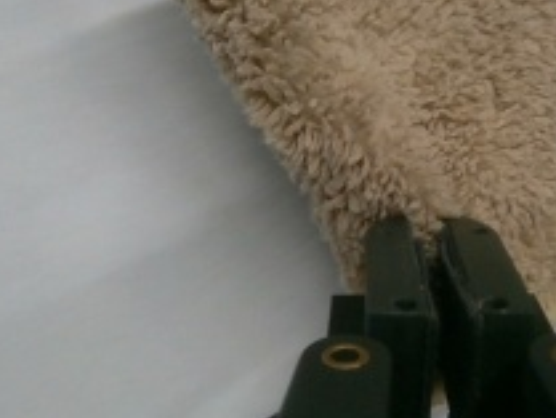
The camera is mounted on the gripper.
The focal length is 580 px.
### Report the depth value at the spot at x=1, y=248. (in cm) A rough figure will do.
I'd say 12 cm.

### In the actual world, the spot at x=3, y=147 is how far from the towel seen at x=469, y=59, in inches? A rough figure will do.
The distance is about 4 in.

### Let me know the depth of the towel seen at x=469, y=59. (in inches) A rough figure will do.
It's 5 in away.

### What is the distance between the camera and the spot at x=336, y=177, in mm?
Close to 101 mm.

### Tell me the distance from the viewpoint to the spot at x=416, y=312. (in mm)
It's roughly 72 mm from the lens.

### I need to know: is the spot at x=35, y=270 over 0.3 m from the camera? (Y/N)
N

